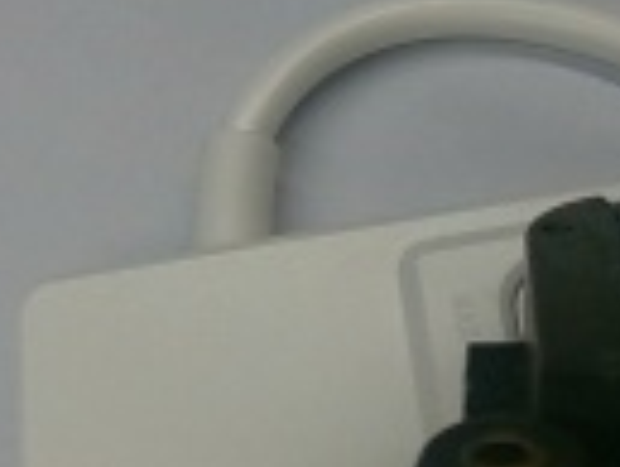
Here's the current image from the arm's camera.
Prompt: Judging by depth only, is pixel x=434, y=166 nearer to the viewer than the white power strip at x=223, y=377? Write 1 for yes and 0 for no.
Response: 0

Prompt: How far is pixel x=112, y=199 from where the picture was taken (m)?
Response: 0.154 m.

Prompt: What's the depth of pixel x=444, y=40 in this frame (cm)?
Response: 15.3 cm.

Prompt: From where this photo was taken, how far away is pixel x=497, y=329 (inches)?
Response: 4.4 in.

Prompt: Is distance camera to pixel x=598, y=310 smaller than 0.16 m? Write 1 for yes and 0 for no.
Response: 1

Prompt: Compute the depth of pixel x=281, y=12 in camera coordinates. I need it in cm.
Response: 16.1 cm.

